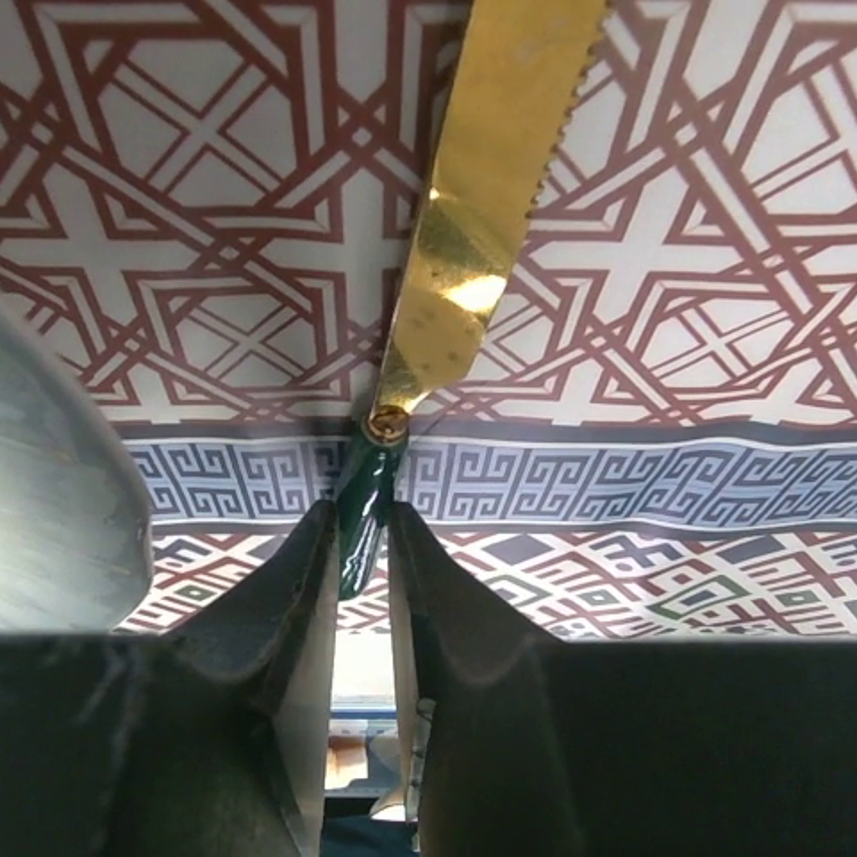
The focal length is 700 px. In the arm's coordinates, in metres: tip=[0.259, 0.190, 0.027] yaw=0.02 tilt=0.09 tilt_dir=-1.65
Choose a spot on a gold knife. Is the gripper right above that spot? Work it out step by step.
Gold knife: pixel (524, 58)
Going straight down, the gripper lands at: (363, 515)
Offset right in the image ≈ 0.017 m
Offset up in the image ≈ 0.097 m
Image right, in the arm's axes = (cos(yaw), sin(yaw)) = (cos(0.02), sin(0.02)) = (1.000, 0.020)
Image up, in the arm's axes = (-sin(yaw), cos(yaw)) = (-0.020, 1.000)
Move = offset right × image right + offset up × image up = 0.017 × (1.000, 0.020) + 0.097 × (-0.020, 1.000) = (0.015, 0.097) m
Target = tip + move = (0.259, 0.190) + (0.015, 0.097) = (0.274, 0.287) m
Length of the move = √(0.015² + 0.097²) = 0.098 m
Lined up (within 0.02 m)? 0.098 ≥ 0.02, so no
